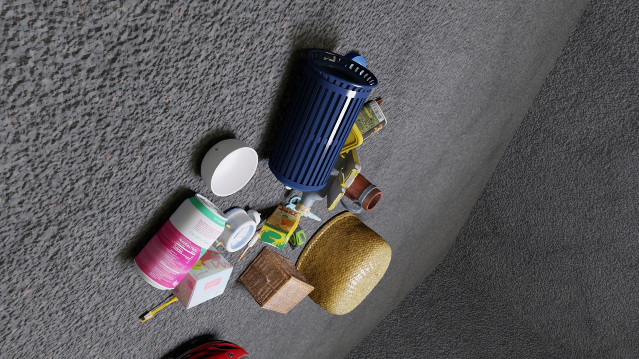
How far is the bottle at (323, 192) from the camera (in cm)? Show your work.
Opposite edges: (294, 209), (344, 161)
True size ~ 16.2 cm
Size in the image = sqrt((344 - 294)**2 + (209 - 161)**2) = 69 px
Focal length ~ 460 px
Depth = focal length * true size / size in the image = 460 * 16.2 / 69 = 108.0 cm
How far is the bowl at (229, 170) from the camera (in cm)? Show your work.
Opposite edges: (249, 146), (207, 187)
True size ~ 10.4 cm
Size in the image = sqrt((249 - 207)**2 + (187 - 146)**2) = 59 px
Depth = focal length * true size / size in the image = 460 * 10.4 / 59 = 81.1 cm
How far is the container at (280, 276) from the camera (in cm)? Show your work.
Opposite edges: (255, 258), (296, 304)
True size ~ 16.8 cm
Size in the image = sqrt((296 - 255)**2 + (304 - 258)**2) = 62 px
Depth = focal length * true size / size in the image = 460 * 16.8 / 62 = 124.6 cm
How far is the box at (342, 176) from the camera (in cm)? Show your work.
Opposite edges: (355, 148), (330, 210)
True size ~ 15.7 cm
Size in the image = sqrt((355 - 330)**2 + (210 - 148)**2) = 67 px
Depth = focal length * true size / size in the image = 460 * 15.7 / 67 = 107.8 cm
